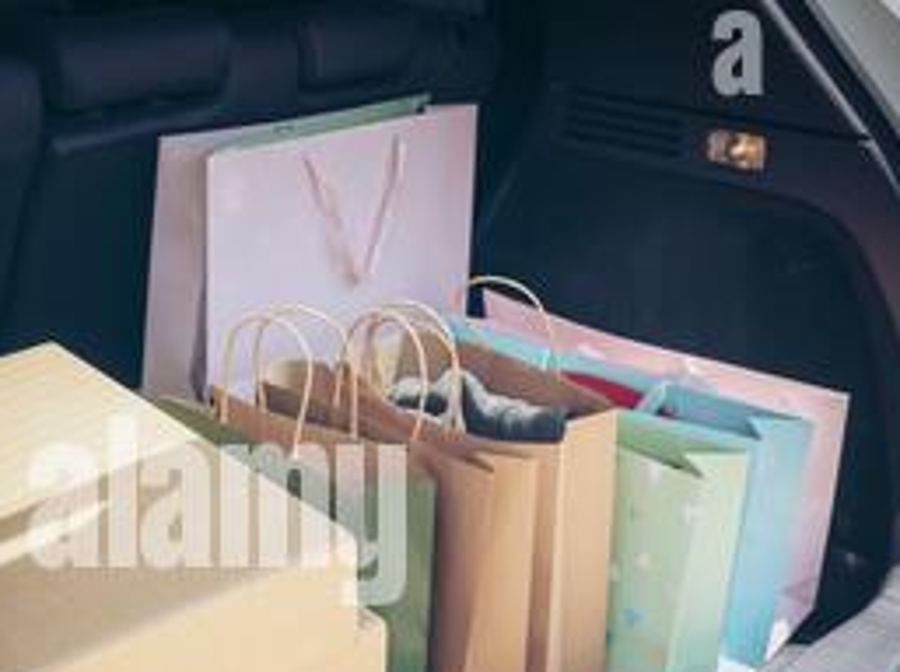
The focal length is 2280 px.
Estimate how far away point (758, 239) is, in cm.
206.1
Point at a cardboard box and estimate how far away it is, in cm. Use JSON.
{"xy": [106, 603], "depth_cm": 153.4}
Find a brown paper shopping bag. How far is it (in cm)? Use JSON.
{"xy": [464, 603], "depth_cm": 174.9}
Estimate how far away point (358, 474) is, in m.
1.73
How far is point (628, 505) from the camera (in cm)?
184.6
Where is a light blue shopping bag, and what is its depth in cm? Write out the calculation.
Location: (726, 428)
Opposite edges: (471, 320), (789, 568)
Apparent size = sqrt((789 - 471)^2 + (568 - 320)^2) = 403 px
Actual size ≈ 34.2 cm
Distance from the camera = focal length * actual size / apparent size = 2280 * 34.2 / 403 = 193.5 cm
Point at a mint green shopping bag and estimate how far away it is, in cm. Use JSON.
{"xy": [667, 582], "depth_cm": 184.2}
